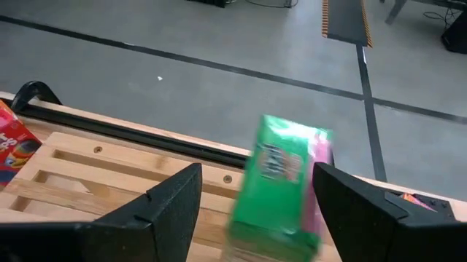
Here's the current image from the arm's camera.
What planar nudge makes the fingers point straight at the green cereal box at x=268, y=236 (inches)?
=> 0.1 inches to the right, 0.8 inches down.
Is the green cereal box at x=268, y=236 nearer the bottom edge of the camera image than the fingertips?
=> Yes.
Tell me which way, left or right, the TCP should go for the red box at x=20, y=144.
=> Left.
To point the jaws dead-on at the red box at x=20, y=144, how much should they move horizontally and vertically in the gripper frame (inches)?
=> 12.7 inches to the left, 3.1 inches down.
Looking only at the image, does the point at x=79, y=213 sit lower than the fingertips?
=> Yes.
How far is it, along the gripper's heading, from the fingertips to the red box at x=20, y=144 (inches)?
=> 8.3 inches.
